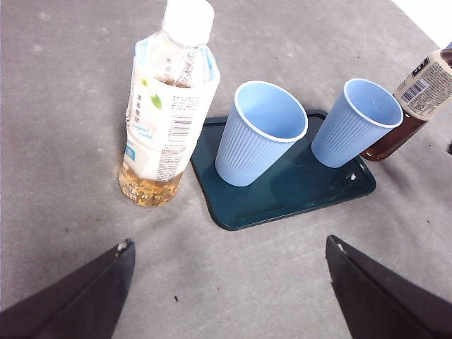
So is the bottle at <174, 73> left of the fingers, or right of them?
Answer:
left
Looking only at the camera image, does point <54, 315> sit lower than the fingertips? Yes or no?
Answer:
yes
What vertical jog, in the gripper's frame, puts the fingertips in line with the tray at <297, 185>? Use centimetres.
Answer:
9.6 centimetres down
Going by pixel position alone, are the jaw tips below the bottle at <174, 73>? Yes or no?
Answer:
yes
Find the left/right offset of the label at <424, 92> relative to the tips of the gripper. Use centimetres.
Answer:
24.5 centimetres right
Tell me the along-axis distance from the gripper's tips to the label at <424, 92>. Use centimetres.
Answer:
31.5 centimetres
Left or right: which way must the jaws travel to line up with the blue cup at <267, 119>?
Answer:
right
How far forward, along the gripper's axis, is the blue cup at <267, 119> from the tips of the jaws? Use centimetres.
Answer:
27.0 centimetres
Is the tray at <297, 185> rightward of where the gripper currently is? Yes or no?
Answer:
yes
